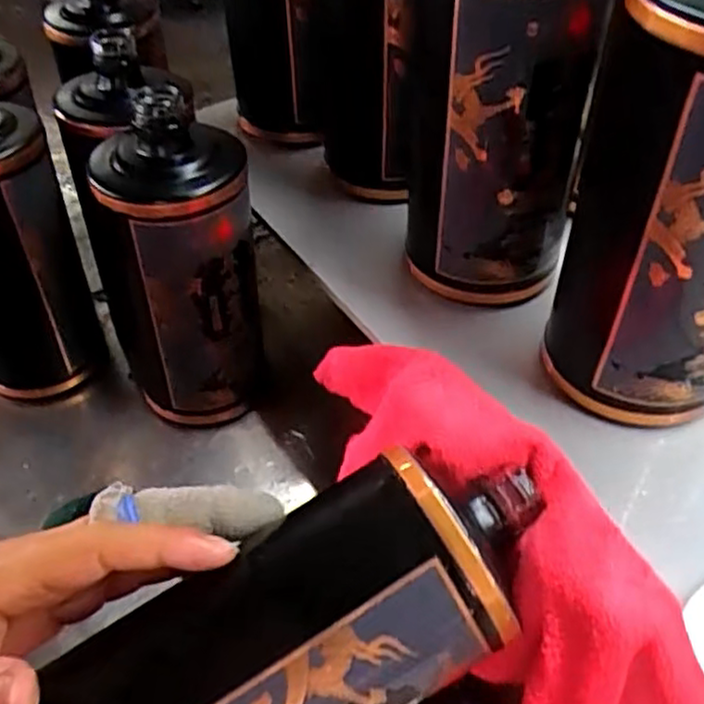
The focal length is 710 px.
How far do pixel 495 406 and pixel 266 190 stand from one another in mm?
230

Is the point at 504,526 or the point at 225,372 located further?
the point at 225,372

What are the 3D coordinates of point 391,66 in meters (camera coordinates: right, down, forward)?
(0.021, -0.152, 0.379)

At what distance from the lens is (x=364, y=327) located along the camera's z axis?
36.1 cm

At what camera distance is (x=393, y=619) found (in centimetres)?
22.4

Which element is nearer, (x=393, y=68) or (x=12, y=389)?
(x=393, y=68)

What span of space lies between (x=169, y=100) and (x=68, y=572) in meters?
0.23

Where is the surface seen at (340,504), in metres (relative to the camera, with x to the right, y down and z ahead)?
(-0.004, 0.055, 0.255)

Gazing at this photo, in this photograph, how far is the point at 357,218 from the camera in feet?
1.38

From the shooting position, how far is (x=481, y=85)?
0.28m

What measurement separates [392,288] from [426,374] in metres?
0.10

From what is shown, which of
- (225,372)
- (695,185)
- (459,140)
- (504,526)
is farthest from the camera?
(225,372)

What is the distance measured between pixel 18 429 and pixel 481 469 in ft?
1.07

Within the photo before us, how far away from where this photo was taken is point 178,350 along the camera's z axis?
408mm

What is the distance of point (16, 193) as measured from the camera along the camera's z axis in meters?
0.39

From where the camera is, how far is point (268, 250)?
574 millimetres

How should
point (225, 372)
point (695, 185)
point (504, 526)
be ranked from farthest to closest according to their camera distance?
point (225, 372) > point (504, 526) > point (695, 185)

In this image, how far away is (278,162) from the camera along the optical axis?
47.3 cm

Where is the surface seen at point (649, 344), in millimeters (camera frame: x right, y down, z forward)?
(117, -3, 280)

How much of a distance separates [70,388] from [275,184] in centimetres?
20.1

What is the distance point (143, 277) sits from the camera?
375mm

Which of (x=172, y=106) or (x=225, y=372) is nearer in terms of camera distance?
(x=172, y=106)

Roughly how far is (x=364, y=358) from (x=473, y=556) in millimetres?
141
